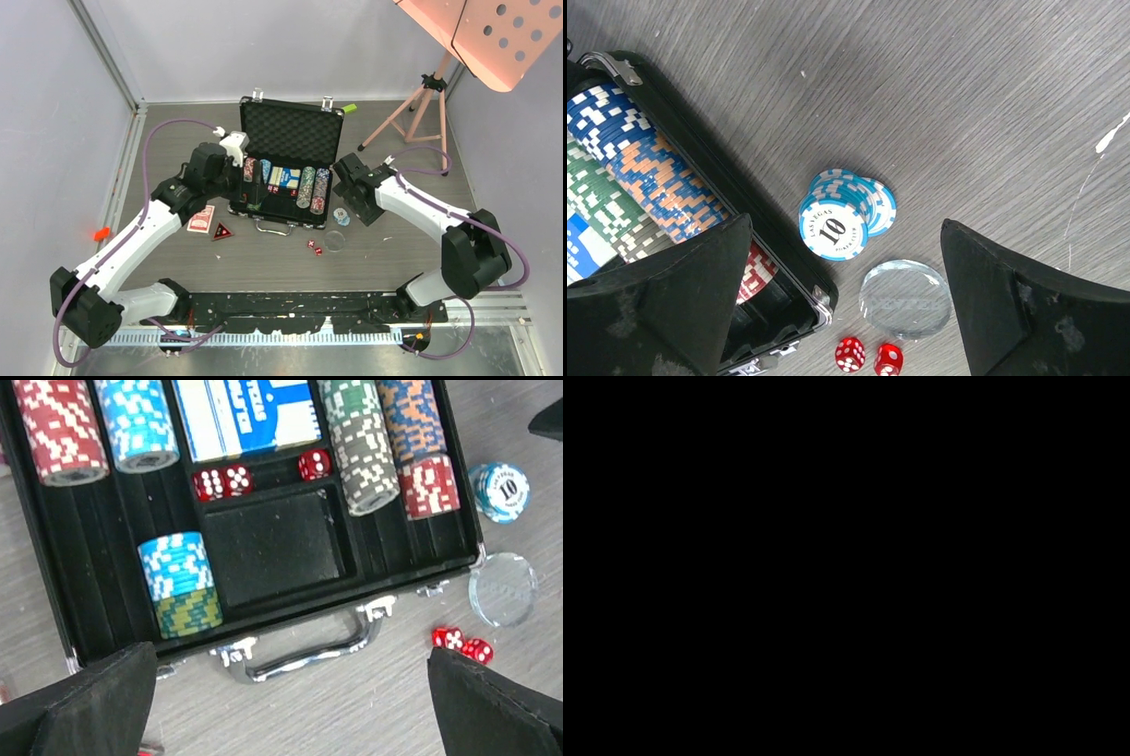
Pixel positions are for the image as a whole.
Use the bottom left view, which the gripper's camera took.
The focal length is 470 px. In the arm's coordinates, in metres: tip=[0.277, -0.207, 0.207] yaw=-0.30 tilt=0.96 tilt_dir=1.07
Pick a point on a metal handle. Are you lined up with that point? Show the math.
Metal handle: pixel (306, 653)
Spot straight below the gripper: (225, 637)
Offset right in the image ≈ 0.063 m
Offset up in the image ≈ -0.013 m
Image right, in the arm's axes = (cos(yaw), sin(yaw)) = (cos(-0.30), sin(-0.30)) = (0.955, -0.296)
Image up, in the arm's axes = (-sin(yaw), cos(yaw)) = (0.296, 0.955)
Move = offset right × image right + offset up × image up = 0.063 × (0.955, -0.296) + (-0.013) × (0.296, 0.955) = (0.056, -0.031) m
Target = tip + move = (0.277, -0.207) + (0.056, -0.031) = (0.333, -0.238) m
Distance to move = √(0.056² + (-0.031)²) = 0.064 m
Lined up (within 0.02 m)? 0.064 ≥ 0.02, so no
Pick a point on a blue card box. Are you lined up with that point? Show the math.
Blue card box: pixel (246, 401)
Spot straight below the gripper: (225, 637)
Offset right in the image ≈ 0.011 m
Offset up in the image ≈ 0.156 m
Image right, in the arm's axes = (cos(yaw), sin(yaw)) = (cos(-0.30), sin(-0.30)) = (0.955, -0.296)
Image up, in the arm's axes = (-sin(yaw), cos(yaw)) = (0.296, 0.955)
Move = offset right × image right + offset up × image up = 0.011 × (0.955, -0.296) + 0.156 × (0.296, 0.955) = (0.057, 0.146) m
Target = tip + move = (0.277, -0.207) + (0.057, 0.146) = (0.334, -0.061) m
Distance to move = √(0.057² + 0.146²) = 0.157 m
Lined up (within 0.02 m)? 0.157 ≥ 0.02, so no
